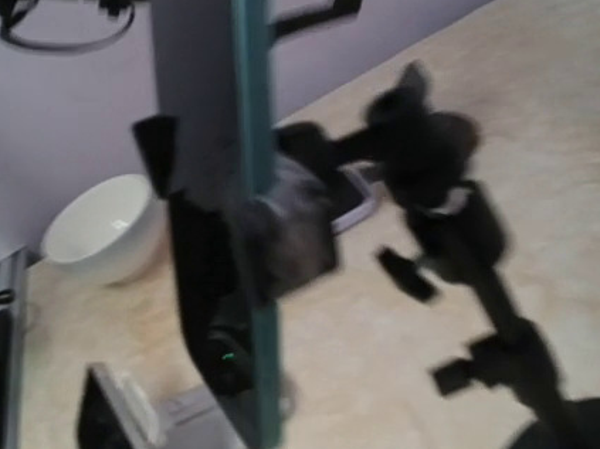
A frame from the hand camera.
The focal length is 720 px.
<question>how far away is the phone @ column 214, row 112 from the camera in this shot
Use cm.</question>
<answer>17.1</answer>
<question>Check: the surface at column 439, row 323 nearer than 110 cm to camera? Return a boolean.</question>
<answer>true</answer>
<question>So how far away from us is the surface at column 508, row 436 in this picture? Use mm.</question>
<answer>393</answer>
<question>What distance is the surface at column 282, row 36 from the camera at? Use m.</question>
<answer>0.384</answer>
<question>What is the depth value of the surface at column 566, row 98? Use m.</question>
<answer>0.593</answer>
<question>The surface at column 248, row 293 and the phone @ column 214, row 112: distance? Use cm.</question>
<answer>4.4</answer>
